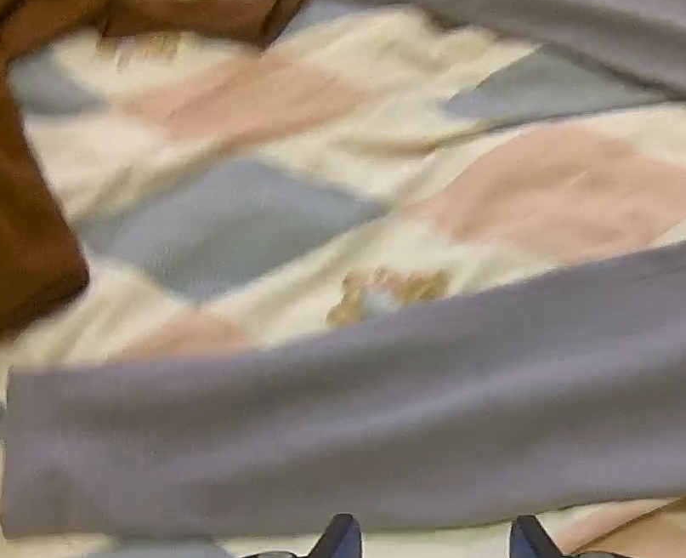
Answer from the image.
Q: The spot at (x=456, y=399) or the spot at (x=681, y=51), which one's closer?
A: the spot at (x=456, y=399)
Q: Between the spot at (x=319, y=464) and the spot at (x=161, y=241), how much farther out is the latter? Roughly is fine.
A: about 10 cm
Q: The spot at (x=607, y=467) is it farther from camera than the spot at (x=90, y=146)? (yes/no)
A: no
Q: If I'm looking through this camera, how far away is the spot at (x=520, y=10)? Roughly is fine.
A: about 50 cm
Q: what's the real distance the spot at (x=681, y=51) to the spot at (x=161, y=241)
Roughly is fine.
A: about 43 cm
